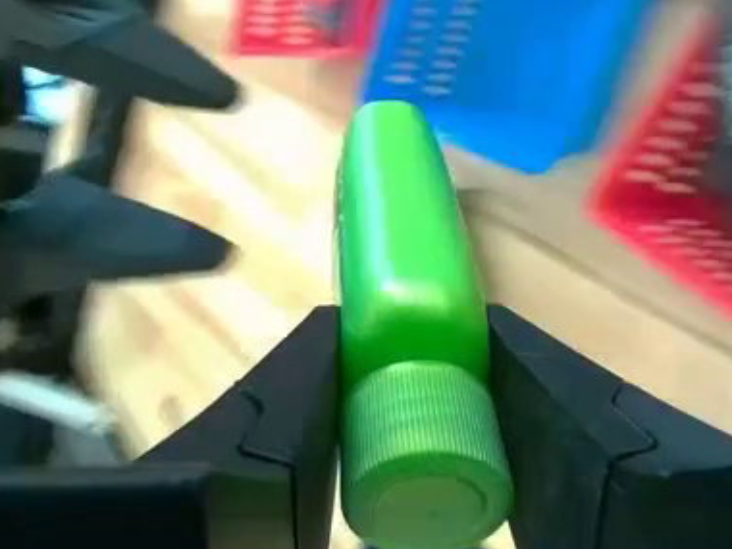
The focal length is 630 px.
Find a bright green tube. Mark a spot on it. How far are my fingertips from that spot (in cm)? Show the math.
Where the fingertips would meet: at (420, 340), depth ~ 10.9 cm
Bright green tube: at (403, 284), depth ~ 8.9 cm
Ahead = object depth - fingertip depth = 8.9 - 10.9 = -2.0 cm
Right of the fingertips ~ -0.4 cm
Down from the fingertips ~ -1.1 cm
Distance = sqrt(ahead**2 + right**2 + down**2) = sqrt((-2.0)**2 + (-0.4)**2 + (-1.1)**2) = 2.3 cm
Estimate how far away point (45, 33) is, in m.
0.148
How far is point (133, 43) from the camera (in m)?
0.153
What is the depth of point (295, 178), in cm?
43.2
